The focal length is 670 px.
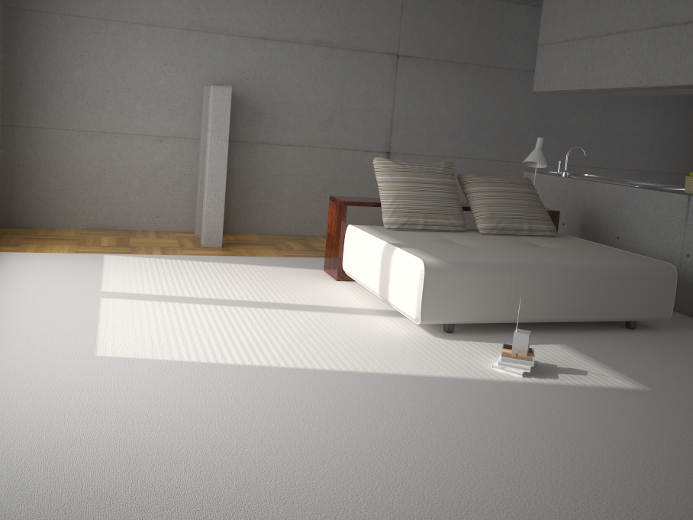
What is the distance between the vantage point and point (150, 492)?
2.47 metres

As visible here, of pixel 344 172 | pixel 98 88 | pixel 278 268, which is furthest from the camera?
pixel 344 172

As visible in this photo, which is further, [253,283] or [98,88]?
[98,88]

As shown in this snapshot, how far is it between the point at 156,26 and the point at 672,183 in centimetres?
762

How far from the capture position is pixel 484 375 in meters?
3.97

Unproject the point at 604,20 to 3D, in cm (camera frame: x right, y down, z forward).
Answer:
(265, -245, 678)

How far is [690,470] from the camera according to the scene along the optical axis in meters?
3.02

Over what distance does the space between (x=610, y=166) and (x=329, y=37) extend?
4.52m

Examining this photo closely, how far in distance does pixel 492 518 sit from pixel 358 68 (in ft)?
21.4

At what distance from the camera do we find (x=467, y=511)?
8.32 ft

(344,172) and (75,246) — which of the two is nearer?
(75,246)

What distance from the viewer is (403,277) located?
4.73 metres

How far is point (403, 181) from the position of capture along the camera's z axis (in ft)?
19.2

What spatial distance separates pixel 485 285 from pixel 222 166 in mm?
3373

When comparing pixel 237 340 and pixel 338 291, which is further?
pixel 338 291

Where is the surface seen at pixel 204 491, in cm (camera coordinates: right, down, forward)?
(-52, 83, 251)

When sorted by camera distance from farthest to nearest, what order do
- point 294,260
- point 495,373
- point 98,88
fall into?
point 98,88 → point 294,260 → point 495,373

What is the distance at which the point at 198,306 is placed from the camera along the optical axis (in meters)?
4.84

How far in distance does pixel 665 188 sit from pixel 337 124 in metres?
3.72

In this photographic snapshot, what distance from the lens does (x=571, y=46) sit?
7.29 meters

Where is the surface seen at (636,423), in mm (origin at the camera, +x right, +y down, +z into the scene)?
(1446, 811, 3475)

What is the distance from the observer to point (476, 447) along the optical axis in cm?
306

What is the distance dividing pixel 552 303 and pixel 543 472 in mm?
2155
